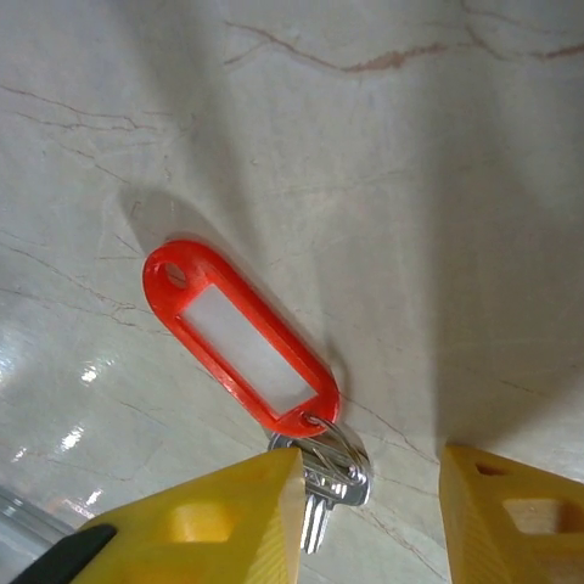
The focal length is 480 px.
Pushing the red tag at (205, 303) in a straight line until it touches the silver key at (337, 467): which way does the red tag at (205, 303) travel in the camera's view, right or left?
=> right
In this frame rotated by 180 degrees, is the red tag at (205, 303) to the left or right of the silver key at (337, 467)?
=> right
